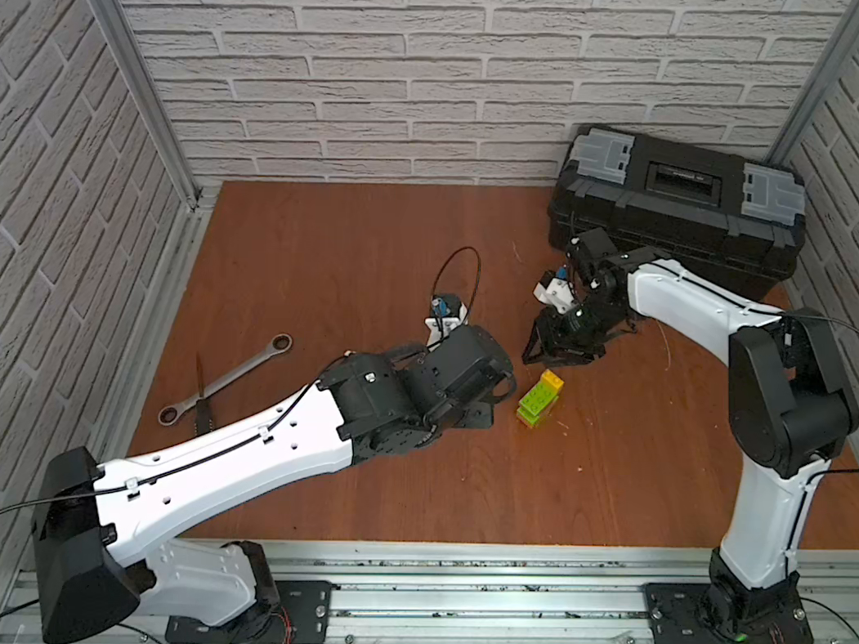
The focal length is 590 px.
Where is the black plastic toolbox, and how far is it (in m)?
(618, 194), 0.998 m
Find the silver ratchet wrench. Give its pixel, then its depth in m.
(181, 407), 0.929 m
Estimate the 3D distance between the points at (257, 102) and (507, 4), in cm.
49.2
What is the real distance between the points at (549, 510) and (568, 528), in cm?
3.4
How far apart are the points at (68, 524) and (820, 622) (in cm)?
87.0
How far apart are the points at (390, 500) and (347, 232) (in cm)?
53.1
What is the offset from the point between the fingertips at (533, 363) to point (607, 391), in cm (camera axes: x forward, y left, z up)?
3.6, -12.6, -5.2
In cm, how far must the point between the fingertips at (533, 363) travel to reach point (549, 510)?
21.1
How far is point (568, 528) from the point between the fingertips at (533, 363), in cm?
23.6
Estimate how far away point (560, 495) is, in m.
0.857
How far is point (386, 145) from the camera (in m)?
1.180
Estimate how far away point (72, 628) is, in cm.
41.9
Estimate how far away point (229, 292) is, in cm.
108.7
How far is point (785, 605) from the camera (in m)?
0.694
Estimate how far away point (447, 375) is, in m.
0.529
